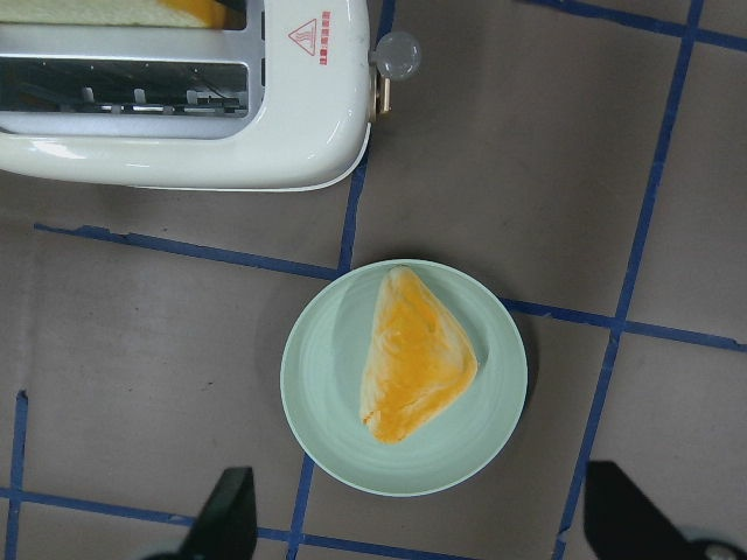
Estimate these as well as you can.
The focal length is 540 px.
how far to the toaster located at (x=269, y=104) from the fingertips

Around 193mm to the toaster located at (x=269, y=104).

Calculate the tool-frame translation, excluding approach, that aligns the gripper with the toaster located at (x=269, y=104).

The gripper should go 65mm to the left and 135mm up.

